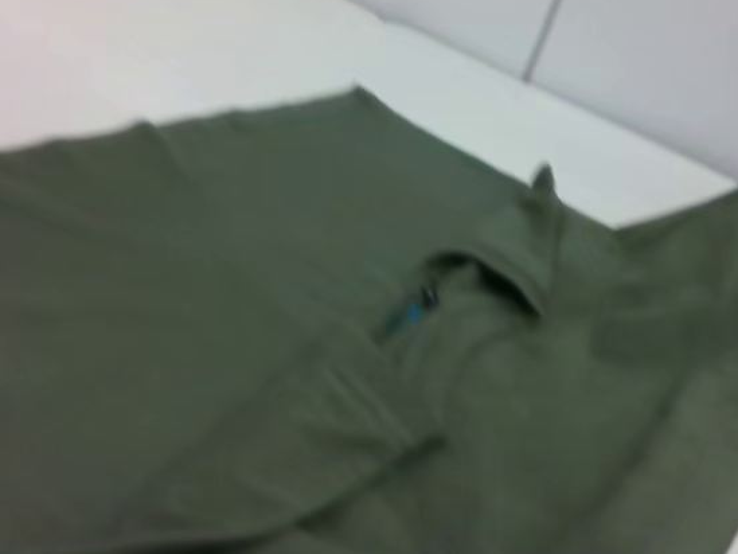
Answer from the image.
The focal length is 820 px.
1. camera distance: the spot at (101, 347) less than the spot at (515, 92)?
Yes
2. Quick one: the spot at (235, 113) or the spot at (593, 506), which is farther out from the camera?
spot at (235, 113)
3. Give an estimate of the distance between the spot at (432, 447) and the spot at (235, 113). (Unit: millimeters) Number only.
330
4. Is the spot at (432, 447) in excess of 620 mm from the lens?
No
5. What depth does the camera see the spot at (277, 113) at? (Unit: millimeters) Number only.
621
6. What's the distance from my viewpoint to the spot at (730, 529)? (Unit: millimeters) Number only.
377
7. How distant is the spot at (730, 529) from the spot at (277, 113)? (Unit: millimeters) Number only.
413
